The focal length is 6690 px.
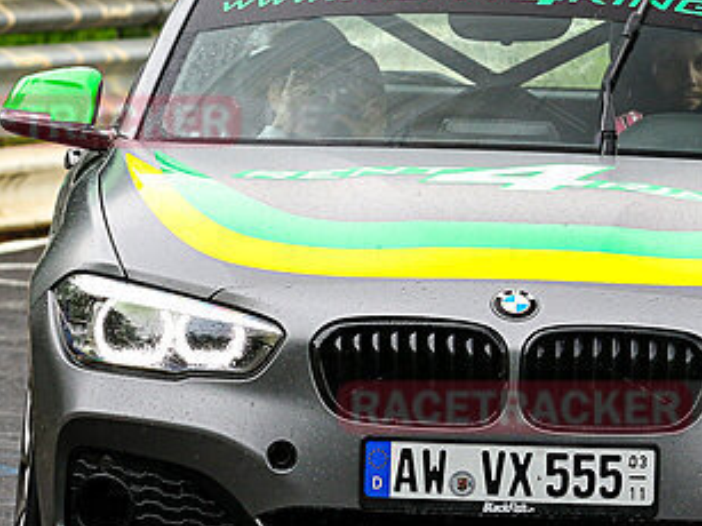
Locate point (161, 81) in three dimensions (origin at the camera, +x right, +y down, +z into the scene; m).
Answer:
(-0.40, -0.38, 14.10)

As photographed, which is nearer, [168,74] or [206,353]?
[206,353]

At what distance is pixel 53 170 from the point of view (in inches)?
1056

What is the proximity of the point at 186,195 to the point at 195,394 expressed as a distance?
1.11 m

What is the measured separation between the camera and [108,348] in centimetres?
1175

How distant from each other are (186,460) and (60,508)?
356 millimetres

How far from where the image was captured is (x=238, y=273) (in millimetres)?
11748

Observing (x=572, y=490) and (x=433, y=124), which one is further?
(x=433, y=124)

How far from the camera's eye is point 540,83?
14.4 metres

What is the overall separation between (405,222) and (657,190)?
2.92 feet

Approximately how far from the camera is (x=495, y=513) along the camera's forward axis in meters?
11.4

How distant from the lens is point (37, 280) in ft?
40.7

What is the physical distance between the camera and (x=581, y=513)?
1144 cm

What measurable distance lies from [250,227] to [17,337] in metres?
9.00

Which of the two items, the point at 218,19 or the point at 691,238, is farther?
the point at 218,19

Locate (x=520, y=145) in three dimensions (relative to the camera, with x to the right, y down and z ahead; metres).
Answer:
(0.34, -0.24, 13.60)

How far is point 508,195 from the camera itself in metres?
12.5

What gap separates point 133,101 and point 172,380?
255 centimetres

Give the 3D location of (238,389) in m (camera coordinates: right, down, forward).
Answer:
(-0.19, 0.22, 11.48)

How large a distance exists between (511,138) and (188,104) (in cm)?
72

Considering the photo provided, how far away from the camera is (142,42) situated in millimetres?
29049
